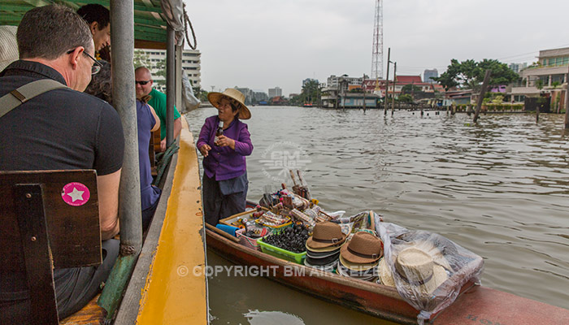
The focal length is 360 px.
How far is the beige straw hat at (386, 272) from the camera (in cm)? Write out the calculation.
Endpoints: (382, 257), (392, 287)
Real size ≈ 27.7 cm
Size in pixels = √((392 - 382)² + (287 - 257)²) = 32 px
Distance = focal length × real size / size in pixels = 360 × 27.7 / 32 = 311.6 cm
